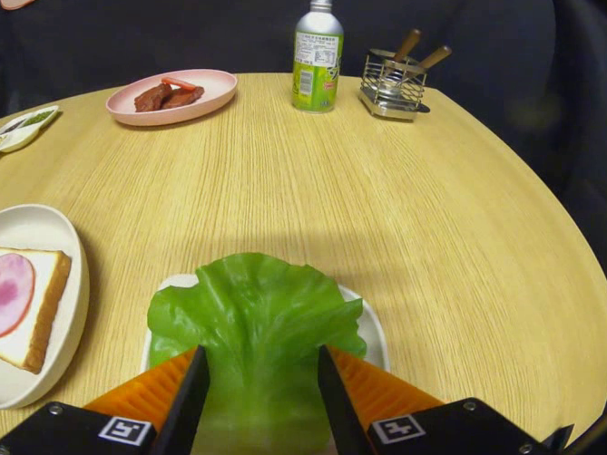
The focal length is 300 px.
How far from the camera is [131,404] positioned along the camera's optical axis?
7.5cm

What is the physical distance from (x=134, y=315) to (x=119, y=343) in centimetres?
2.6

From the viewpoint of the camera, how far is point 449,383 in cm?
15.2

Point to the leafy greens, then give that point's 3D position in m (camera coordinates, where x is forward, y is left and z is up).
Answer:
(257, 329), at (0.145, 0.023, -0.061)

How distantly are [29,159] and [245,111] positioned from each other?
33.9 cm

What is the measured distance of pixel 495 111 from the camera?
0.65 meters

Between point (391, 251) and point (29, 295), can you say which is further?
point (391, 251)

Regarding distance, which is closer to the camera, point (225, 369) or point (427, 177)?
point (225, 369)

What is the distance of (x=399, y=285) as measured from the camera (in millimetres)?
207

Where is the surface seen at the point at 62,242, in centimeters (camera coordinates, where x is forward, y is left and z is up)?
(18.4, 19.5, -1.3)

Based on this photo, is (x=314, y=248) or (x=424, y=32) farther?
(x=424, y=32)

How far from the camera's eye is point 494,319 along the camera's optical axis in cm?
18.8

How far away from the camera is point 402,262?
0.729 feet

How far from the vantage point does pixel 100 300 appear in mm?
171

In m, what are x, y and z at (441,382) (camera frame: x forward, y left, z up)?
(0.153, -0.093, -0.113)

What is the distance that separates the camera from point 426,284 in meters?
0.21

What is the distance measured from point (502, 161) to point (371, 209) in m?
0.28

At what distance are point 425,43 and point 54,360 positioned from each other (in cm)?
83.0
